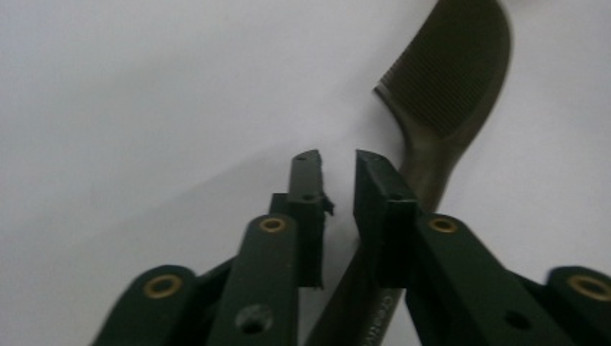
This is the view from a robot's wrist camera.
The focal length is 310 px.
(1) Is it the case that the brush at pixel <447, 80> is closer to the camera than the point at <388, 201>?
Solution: no
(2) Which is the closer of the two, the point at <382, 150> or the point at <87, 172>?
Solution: the point at <87, 172>
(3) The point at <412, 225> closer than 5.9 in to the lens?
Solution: yes
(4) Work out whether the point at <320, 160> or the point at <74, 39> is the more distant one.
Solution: the point at <74, 39>
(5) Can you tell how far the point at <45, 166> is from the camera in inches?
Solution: around 4.1 in
